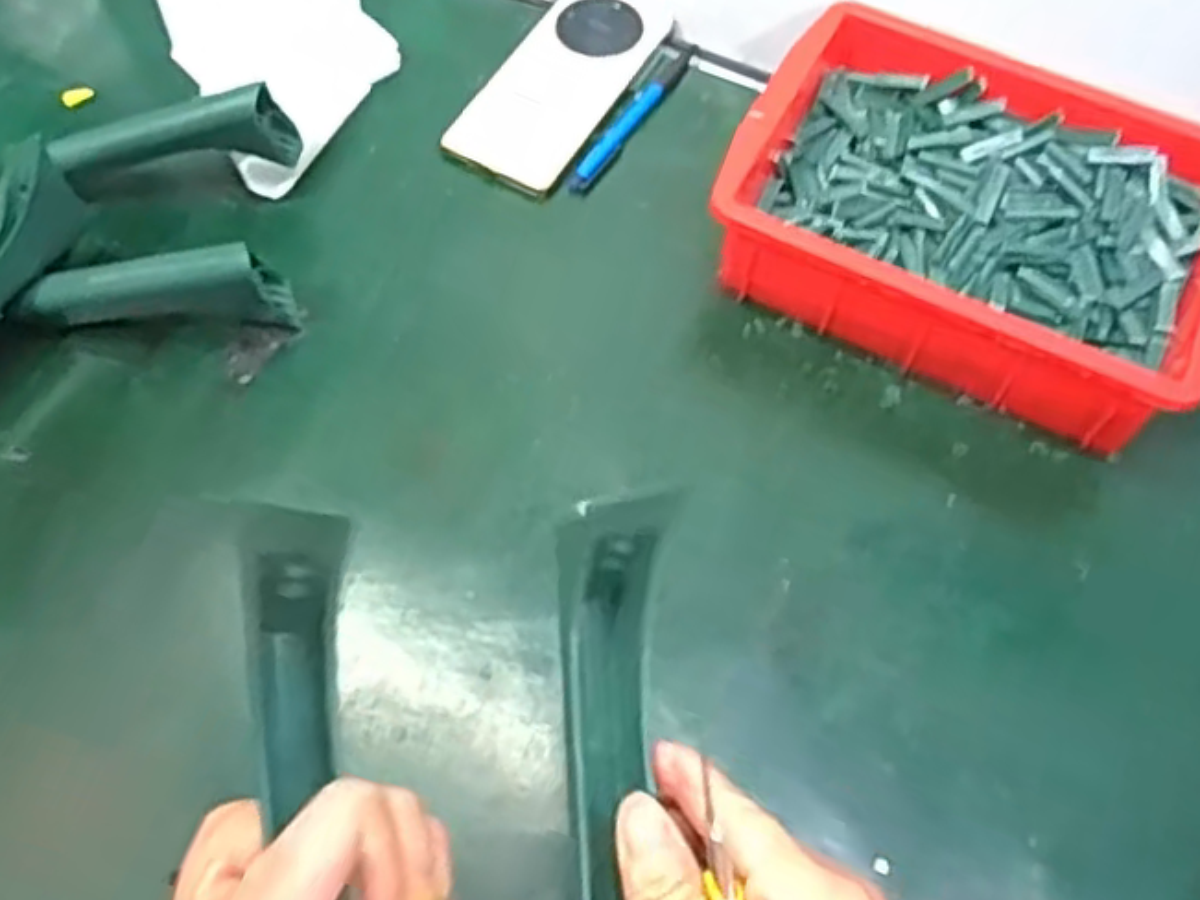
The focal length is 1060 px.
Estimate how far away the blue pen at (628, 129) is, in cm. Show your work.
Edges: (690, 46), (570, 191)
Actual size across the view ≈ 11.5 cm
Size in the image = √((690 - 570)² + (191 - 46)²) = 188 px
Depth = focal length × actual size / size in the image = 1060 × 11.5 / 188 = 64.8 cm
